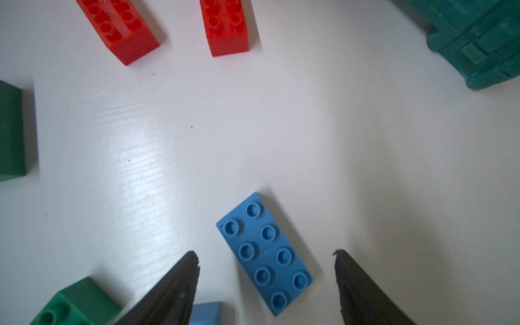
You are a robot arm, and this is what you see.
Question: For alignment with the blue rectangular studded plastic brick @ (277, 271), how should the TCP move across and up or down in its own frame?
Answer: It's 0.9 centimetres to the right and 2.2 centimetres down in the gripper's frame.

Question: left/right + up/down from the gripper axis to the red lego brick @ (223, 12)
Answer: To center the red lego brick @ (223, 12) on the tool axis, the gripper moves 3.3 centimetres to the left and 12.0 centimetres up.

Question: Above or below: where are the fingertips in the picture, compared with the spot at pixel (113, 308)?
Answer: In the picture, the fingertips are above the spot at pixel (113, 308).

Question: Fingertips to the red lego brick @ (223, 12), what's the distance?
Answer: I'd put it at 16.8 centimetres.

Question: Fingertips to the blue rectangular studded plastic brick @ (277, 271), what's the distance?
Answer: I'd put it at 2.6 centimetres.

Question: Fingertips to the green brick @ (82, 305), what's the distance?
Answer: I'd put it at 11.2 centimetres.

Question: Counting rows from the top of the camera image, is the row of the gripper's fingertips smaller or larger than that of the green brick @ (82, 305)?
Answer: The row number is smaller for the gripper's fingertips.

